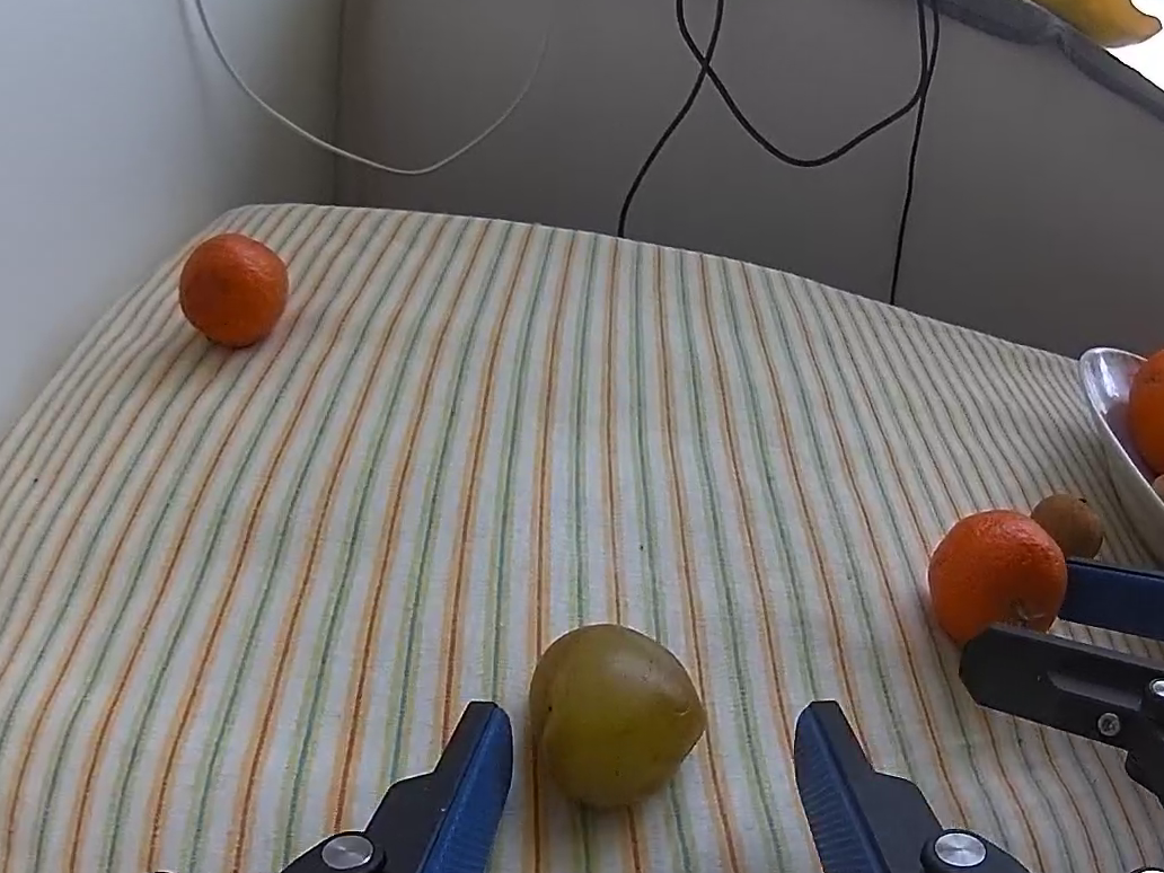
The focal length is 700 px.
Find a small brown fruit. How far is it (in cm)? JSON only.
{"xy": [1065, 514], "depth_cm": 19.0}
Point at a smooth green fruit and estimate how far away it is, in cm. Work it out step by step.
Pixel: (614, 707)
Opposite edges: (539, 660), (675, 768)
Apparent size = √((675 - 539)² + (768 - 660)²) = 174 px
Physical size ≈ 3.1 cm
Distance = focal length × physical size / apparent size = 700 × 3.1 / 174 = 12.5 cm
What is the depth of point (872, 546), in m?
0.19
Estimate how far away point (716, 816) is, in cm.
12.7
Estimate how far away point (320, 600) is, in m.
0.14
